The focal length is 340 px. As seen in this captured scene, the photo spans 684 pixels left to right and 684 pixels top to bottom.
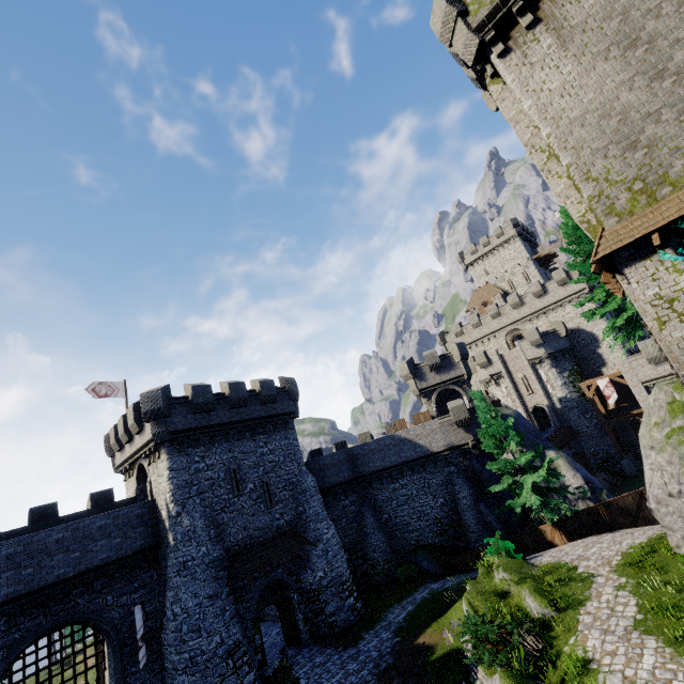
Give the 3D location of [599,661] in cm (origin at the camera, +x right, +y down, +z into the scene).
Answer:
(726, 901, 966)

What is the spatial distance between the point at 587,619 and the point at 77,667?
166 feet

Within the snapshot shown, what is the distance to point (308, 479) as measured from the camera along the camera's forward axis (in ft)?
85.5

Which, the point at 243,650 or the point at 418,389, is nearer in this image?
the point at 243,650

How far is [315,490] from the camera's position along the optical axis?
26031 millimetres

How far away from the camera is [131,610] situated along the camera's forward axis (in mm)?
19062

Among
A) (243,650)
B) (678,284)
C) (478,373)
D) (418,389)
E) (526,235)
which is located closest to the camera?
(678,284)

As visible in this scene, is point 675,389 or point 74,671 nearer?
point 675,389

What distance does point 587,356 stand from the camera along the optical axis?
41625 mm

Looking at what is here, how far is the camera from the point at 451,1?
15000 millimetres

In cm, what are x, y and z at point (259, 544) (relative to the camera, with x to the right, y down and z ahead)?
(-524, 1282, 2164)

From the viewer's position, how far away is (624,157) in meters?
11.5

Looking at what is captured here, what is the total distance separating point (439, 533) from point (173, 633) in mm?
19823

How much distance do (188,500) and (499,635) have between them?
1686 centimetres

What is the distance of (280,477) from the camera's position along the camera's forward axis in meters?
24.9

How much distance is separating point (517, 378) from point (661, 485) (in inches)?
1209

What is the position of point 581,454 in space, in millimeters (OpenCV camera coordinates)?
(25125, 11807, 35812)

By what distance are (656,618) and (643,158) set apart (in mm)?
14507

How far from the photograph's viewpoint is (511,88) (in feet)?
46.6

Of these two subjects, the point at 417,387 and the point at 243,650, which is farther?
the point at 417,387

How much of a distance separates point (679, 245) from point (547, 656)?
13.7m

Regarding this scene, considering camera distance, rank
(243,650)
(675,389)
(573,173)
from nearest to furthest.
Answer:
(573,173) < (675,389) < (243,650)

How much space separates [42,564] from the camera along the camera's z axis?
56.6 ft
